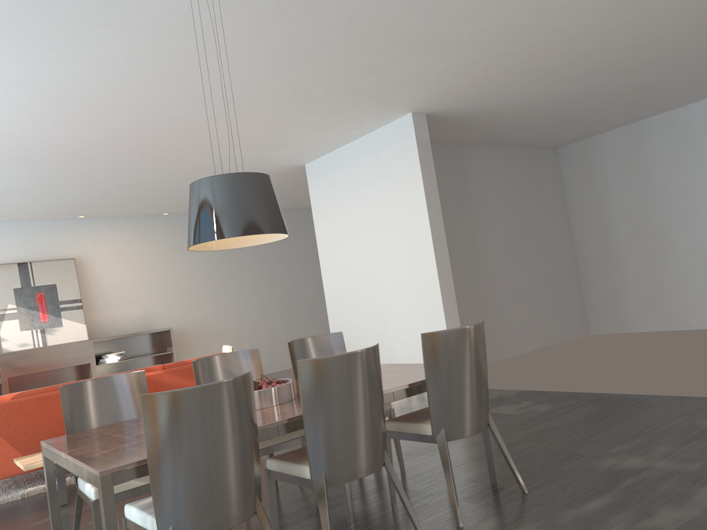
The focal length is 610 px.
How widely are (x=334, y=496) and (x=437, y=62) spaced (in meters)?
3.71

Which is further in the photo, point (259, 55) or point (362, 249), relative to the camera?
point (362, 249)

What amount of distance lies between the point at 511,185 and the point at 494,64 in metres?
3.91

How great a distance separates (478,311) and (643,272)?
278 cm

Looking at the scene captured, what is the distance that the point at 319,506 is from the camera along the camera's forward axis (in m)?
2.70

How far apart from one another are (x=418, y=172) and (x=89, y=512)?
4.55 metres

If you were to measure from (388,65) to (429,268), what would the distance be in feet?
7.92

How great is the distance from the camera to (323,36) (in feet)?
14.9

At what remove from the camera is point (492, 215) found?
9.04 m

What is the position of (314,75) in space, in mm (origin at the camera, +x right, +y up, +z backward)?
(-337, 1593, -5294)

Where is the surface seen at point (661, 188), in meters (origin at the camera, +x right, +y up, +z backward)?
(4.50, 1.04, -8.96)

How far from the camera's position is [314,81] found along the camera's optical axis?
5.44 m

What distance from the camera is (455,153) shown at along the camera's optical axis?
874cm

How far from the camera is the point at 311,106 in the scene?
20.1 feet

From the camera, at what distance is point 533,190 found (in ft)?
31.9

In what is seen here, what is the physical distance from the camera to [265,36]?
14.4ft

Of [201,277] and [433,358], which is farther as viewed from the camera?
[201,277]

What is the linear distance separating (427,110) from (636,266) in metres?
4.65

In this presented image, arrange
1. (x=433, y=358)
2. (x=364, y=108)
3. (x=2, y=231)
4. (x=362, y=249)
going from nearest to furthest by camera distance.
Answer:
(x=433, y=358)
(x=364, y=108)
(x=362, y=249)
(x=2, y=231)

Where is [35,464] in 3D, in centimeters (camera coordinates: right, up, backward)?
(-232, -149, -446)

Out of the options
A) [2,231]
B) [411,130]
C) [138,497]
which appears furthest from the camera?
[2,231]

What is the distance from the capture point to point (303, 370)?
2.72m

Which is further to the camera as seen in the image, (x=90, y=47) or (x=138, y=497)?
(x=138, y=497)
